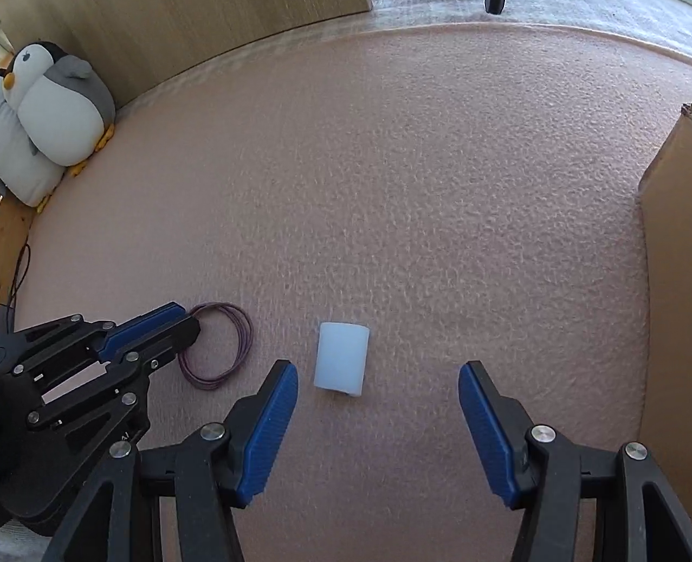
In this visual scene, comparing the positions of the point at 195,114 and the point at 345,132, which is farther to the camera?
the point at 195,114

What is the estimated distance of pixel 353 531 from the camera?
0.391ft

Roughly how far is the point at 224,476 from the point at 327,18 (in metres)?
0.347

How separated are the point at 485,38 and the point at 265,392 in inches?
10.12

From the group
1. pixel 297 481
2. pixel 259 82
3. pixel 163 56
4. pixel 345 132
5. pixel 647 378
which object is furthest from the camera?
pixel 163 56

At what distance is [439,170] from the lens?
158mm

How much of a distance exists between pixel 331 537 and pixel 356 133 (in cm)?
21.4

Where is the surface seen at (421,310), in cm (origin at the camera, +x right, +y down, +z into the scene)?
(3.2, 1.3, 14.0)

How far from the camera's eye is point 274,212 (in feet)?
0.604

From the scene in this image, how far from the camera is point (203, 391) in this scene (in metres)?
0.166

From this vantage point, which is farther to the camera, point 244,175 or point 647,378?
point 244,175

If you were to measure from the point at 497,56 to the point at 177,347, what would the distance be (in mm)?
267

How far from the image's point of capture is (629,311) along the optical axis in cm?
10.7

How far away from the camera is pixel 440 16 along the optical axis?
0.668 feet

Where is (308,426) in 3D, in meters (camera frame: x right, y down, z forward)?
(-0.018, 0.066, 0.141)

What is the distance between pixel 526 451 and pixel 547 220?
10.8 centimetres

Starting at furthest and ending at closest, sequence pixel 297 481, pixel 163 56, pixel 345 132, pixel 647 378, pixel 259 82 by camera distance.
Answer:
pixel 163 56
pixel 259 82
pixel 345 132
pixel 297 481
pixel 647 378

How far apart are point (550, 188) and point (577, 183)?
1.6 cm

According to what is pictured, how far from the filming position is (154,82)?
0.329 meters

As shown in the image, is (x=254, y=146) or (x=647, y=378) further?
(x=254, y=146)

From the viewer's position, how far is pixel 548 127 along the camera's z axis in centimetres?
14.4

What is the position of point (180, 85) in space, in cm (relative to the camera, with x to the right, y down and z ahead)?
(-19.4, -21.8, 29.9)

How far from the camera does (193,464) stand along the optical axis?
6.4 cm
